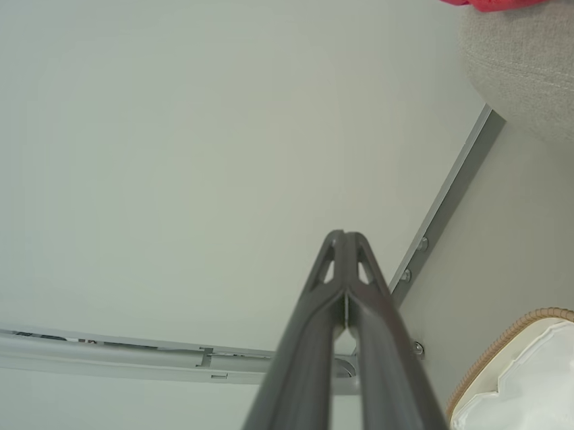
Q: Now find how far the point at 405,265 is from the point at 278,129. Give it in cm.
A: 45.9 cm
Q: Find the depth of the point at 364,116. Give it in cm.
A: 61.3 cm
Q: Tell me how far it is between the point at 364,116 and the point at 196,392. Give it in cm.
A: 68.3 cm
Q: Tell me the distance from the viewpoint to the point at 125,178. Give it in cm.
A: 66.7 cm
